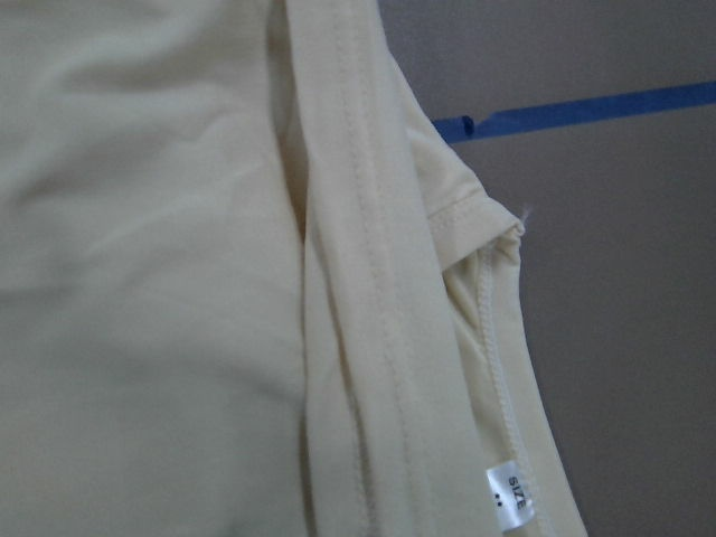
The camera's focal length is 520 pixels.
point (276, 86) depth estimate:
181 mm
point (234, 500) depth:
152 mm
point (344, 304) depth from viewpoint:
162 mm
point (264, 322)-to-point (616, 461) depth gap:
24 mm
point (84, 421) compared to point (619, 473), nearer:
point (84, 421)
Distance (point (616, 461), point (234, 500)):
133 mm
